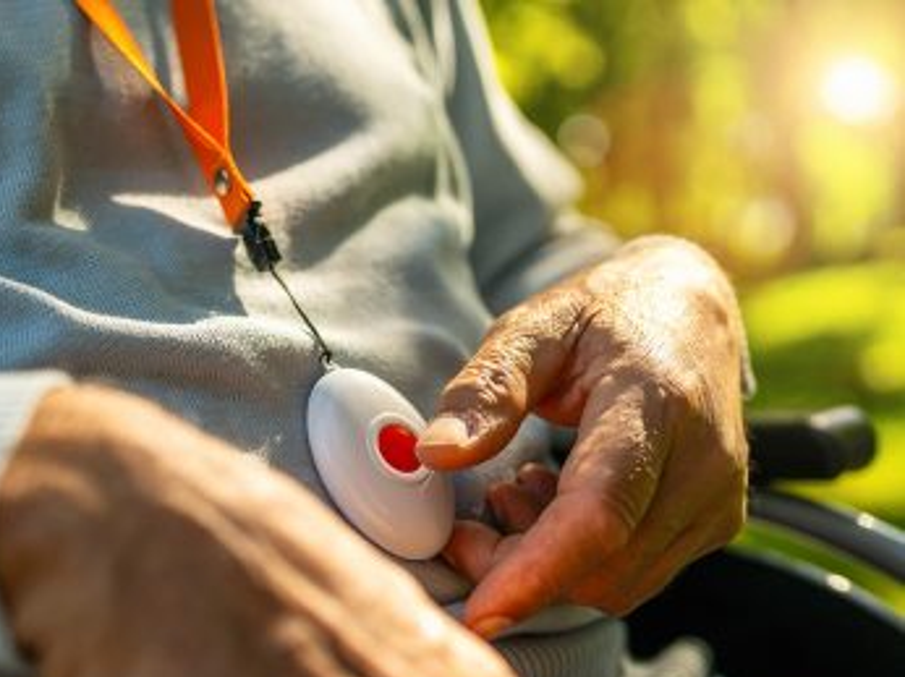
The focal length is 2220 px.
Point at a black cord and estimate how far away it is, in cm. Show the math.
Position in the image: (307, 320)
Edge pixels: (270, 265), (330, 367)
Apparent size = sqrt((330 - 270)^2 + (367 - 265)^2) = 118 px
Physical size: about 3.3 cm
Distance = focal length * physical size / apparent size = 2220 * 3.3 / 118 = 62.1 cm
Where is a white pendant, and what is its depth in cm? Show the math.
Position in the image: (377, 463)
Edge pixels: (328, 372), (430, 555)
Apparent size = sqrt((430 - 328)^2 + (555 - 372)^2) = 210 px
Physical size: about 5.7 cm
Distance = focal length * physical size / apparent size = 2220 * 5.7 / 210 = 60.3 cm
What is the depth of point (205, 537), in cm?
45.4
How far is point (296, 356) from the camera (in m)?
0.613
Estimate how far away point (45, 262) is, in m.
0.596
